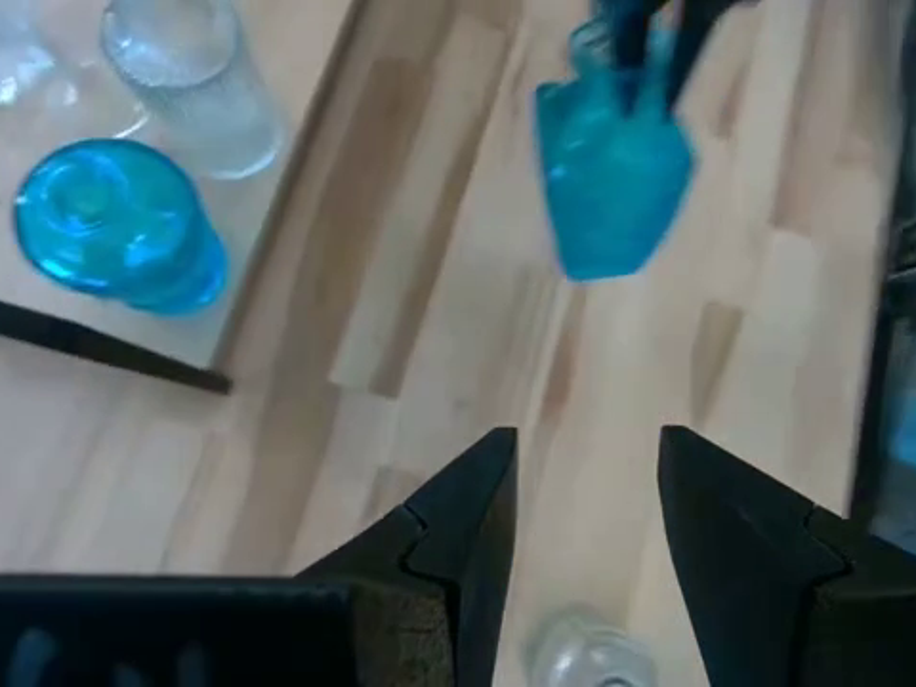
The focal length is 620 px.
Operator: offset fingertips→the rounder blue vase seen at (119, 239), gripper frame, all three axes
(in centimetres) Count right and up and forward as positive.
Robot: [-18.0, 1.3, 14.9]
